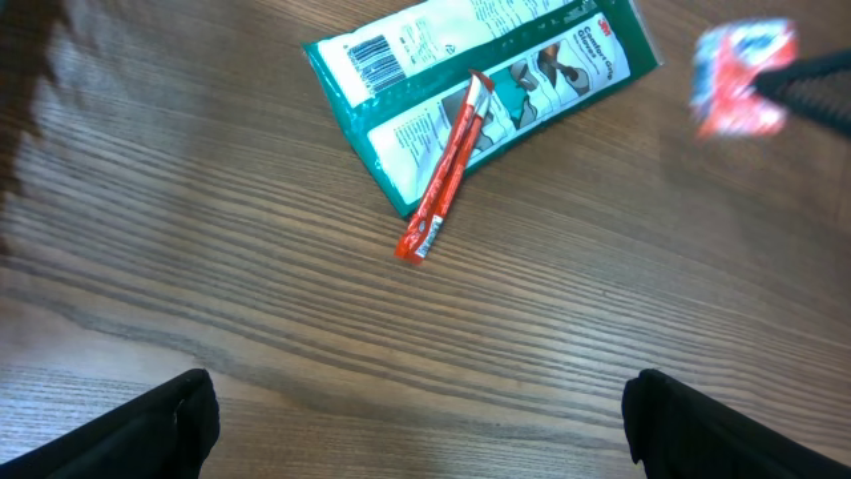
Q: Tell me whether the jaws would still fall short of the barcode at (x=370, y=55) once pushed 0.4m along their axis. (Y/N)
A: N
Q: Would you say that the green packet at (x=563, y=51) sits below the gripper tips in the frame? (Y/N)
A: N
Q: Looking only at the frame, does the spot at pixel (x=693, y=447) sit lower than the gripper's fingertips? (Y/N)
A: Y
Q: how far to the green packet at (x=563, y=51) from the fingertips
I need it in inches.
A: ~13.6in
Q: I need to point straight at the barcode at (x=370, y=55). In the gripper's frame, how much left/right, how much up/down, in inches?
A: left by 1.6in and up by 2.2in
